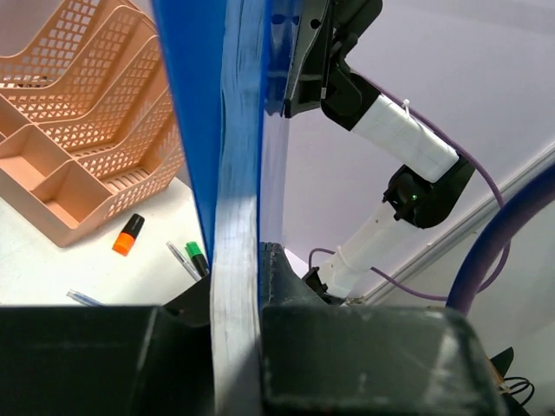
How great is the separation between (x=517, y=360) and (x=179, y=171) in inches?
47.40

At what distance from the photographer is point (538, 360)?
1072mm

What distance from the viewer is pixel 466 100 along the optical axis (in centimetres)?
76.3

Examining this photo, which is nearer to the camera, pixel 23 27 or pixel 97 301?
pixel 97 301

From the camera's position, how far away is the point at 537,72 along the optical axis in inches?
28.43

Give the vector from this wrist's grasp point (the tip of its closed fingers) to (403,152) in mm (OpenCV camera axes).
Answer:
(188, -98, 317)

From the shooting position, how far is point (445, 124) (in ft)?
2.58

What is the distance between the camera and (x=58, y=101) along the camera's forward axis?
0.65m

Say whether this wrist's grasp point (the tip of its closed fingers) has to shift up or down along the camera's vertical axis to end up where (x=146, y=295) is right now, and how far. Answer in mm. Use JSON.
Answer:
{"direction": "down", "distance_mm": 117}

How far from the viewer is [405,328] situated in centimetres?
3.3

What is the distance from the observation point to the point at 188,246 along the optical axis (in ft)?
2.23

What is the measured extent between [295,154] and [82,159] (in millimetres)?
483

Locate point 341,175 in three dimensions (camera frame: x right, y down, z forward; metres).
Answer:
(0.178, -0.091, 0.864)

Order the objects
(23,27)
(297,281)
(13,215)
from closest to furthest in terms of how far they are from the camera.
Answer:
(297,281), (13,215), (23,27)

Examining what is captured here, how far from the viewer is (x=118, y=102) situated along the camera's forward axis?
2.212 feet

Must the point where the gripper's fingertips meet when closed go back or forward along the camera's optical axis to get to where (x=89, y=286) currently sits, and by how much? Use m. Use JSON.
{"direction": "forward", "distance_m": 0.332}

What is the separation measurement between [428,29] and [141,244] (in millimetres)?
731

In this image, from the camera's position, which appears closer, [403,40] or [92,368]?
[92,368]

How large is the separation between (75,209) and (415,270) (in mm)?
846

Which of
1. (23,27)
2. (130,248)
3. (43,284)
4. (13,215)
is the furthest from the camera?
(23,27)

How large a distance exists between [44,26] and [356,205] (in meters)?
0.77

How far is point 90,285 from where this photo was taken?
1.588 ft

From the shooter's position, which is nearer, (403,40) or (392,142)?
(392,142)

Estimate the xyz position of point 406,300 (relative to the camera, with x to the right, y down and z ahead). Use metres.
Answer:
(0.411, 0.270, 1.029)

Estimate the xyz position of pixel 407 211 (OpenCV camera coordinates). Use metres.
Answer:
(0.213, 0.001, 0.530)

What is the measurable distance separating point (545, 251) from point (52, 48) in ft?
4.14

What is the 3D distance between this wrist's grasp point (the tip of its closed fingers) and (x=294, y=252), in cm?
83.3
